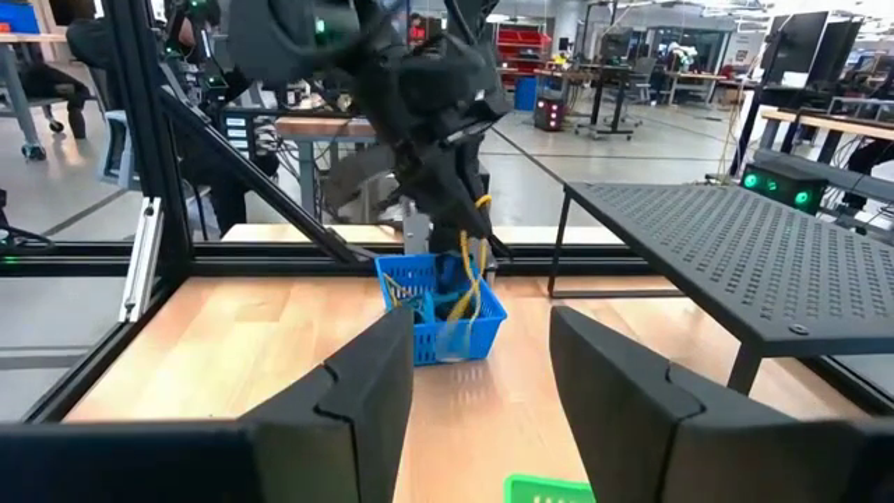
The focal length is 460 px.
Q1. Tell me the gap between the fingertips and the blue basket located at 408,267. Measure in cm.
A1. 44.7

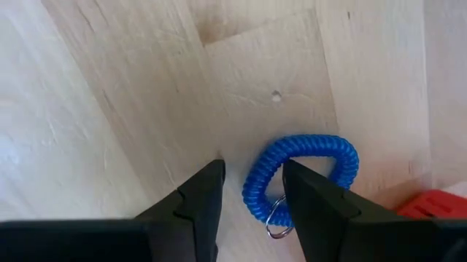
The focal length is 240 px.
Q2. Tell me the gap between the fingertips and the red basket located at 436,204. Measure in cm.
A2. 9.6

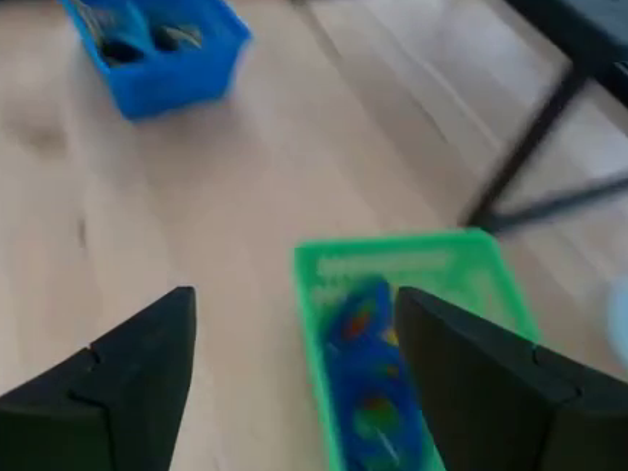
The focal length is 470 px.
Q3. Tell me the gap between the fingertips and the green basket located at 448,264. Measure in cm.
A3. 18.7

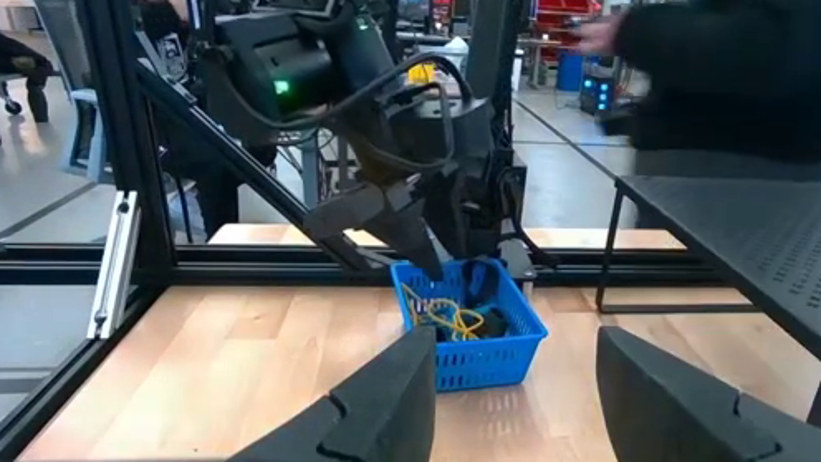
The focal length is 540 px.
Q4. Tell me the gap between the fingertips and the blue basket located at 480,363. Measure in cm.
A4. 33.9

